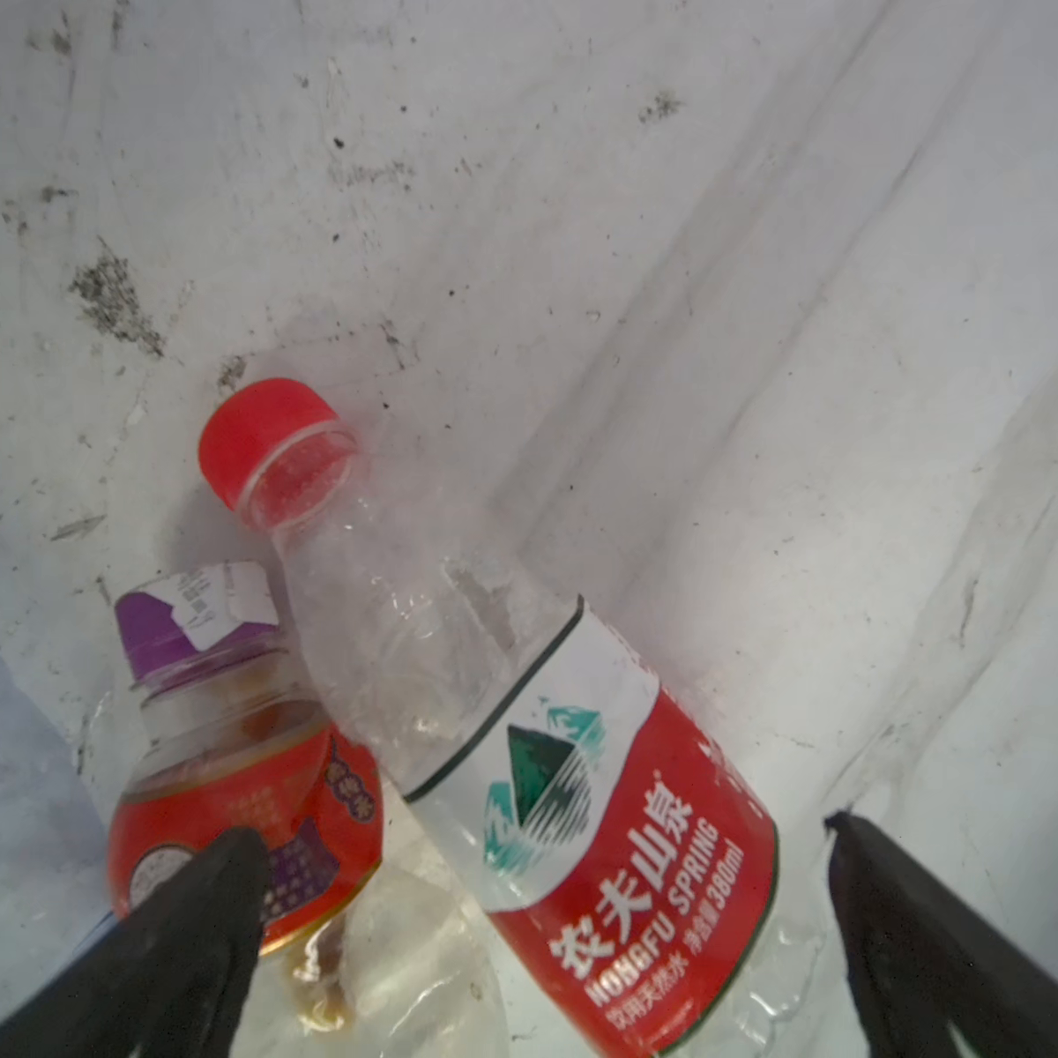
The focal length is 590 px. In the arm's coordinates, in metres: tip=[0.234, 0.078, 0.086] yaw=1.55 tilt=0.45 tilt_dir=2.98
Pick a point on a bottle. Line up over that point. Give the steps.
Bottle: pixel (590, 813)
Going straight down, the gripper lands at: (530, 802)
Offset right in the picture: about 0.012 m
Offset up in the picture: about -0.004 m
Picture right, in the arm's axes = (cos(yaw), sin(yaw)) = (cos(1.55), sin(1.55)) = (0.021, 1.000)
Picture up, in the arm's axes = (-sin(yaw), cos(yaw)) = (-1.000, 0.021)
Move = offset right * picture right + offset up * picture up = 0.012 * (0.021, 1.000) + (-0.004) * (-1.000, 0.021) = (0.004, 0.012) m
Goal = tip + move = (0.234, 0.078) + (0.004, 0.012) = (0.238, 0.090) m
Length of the move = sqrt(0.004^2 + 0.012^2) = 0.013 m
Lined up to begin with (within 0.02 m)? 0.013 < 0.02, so yes
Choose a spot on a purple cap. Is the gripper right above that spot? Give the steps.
Purple cap: pixel (202, 611)
Going straight down, the gripper lands at: (530, 802)
Offset right in the picture: about -0.071 m
Offset up in the picture: about 0.030 m
Picture right, in the arm's axes = (cos(yaw), sin(yaw)) = (cos(1.55), sin(1.55)) = (0.021, 1.000)
Picture up, in the arm's axes = (-sin(yaw), cos(yaw)) = (-1.000, 0.021)
Move = offset right * picture right + offset up * picture up = -0.071 * (0.021, 1.000) + 0.030 * (-1.000, 0.021) = (-0.031, -0.070) m
Goal = tip + move = (0.234, 0.078) + (-0.031, -0.070) = (0.203, 0.008) m
Length of the move = sqrt((-0.031)^2 + (-0.070)^2) = 0.077 m
Lined up (within 0.02 m)? 0.077 >= 0.02, so no
